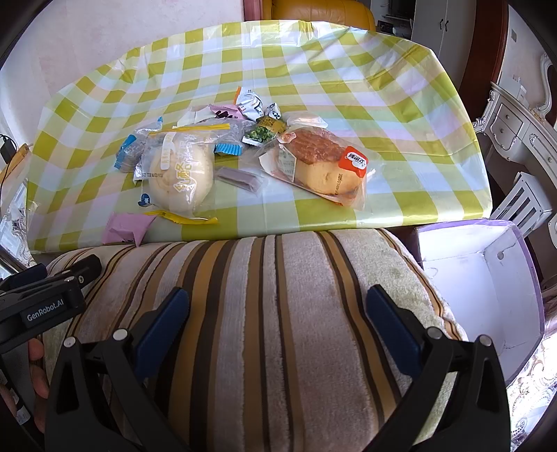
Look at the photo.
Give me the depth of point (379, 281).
120 mm.
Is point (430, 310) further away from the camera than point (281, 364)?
Yep.
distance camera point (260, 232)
197 mm.
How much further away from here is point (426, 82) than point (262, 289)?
155 mm.
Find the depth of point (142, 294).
111 mm.
